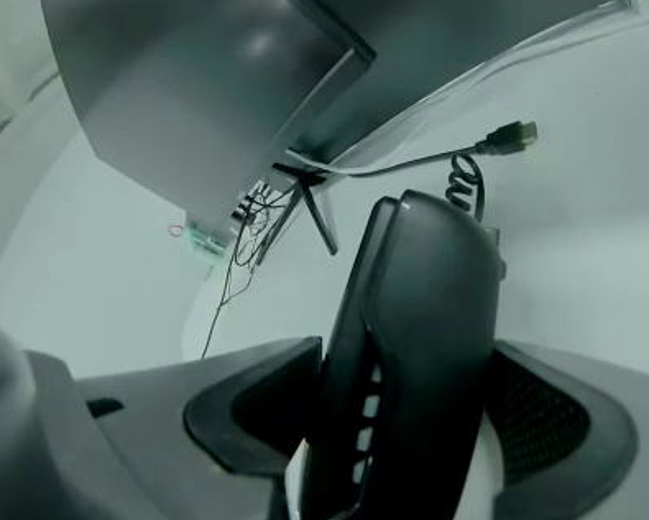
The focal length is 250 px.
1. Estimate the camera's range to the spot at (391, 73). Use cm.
23.6 cm.
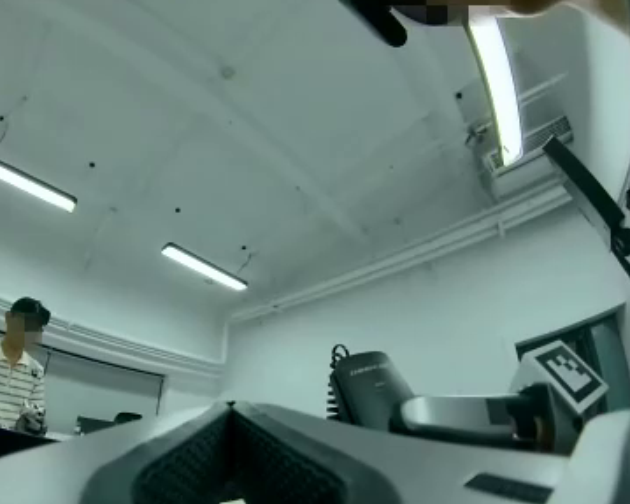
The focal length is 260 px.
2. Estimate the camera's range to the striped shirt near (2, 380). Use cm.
54.4 cm.
